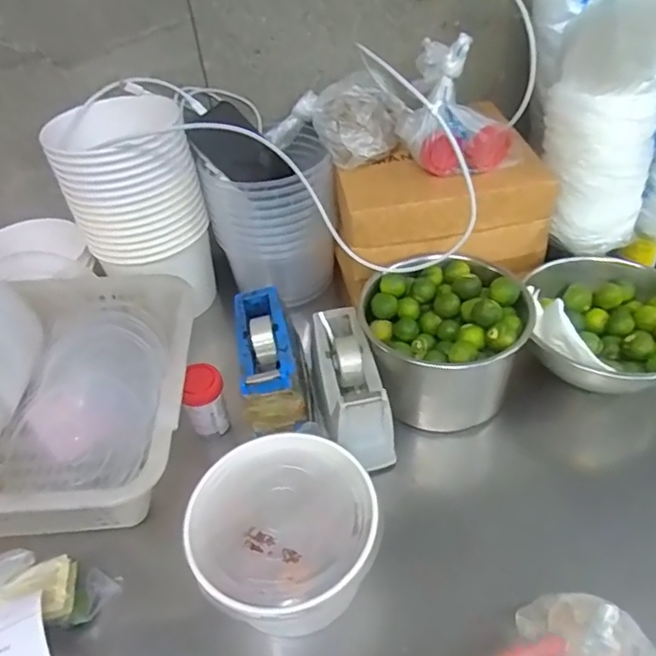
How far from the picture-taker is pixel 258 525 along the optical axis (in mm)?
397

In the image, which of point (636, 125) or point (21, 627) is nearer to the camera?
point (21, 627)

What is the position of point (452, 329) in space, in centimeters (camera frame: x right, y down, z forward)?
(11.5, 0.2, 52.0)

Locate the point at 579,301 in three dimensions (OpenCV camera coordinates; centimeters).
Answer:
(25.6, -2.6, 57.5)

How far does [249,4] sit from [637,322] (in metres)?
0.513

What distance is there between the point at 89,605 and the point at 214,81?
1.748 ft

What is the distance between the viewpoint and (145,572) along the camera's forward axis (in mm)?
509

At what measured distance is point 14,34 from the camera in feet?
1.843

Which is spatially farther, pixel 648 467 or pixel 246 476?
pixel 648 467

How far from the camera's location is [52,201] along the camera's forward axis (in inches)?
27.82

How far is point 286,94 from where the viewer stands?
2.170 ft

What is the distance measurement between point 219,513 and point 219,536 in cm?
1.8

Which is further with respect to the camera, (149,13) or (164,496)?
(149,13)

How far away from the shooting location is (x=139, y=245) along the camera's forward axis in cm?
62.0

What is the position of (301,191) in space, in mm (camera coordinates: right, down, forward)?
(-28, -140, 584)

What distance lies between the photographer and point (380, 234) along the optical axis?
0.560 meters

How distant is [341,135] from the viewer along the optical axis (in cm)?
58.6

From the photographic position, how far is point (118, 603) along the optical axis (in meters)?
0.493

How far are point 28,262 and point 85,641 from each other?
14.40 inches

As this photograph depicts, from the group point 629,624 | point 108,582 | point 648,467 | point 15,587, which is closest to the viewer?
point 629,624

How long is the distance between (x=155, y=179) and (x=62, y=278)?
0.148 meters

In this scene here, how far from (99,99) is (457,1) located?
16.20 inches

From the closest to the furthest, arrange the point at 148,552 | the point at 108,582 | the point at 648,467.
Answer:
the point at 108,582, the point at 148,552, the point at 648,467
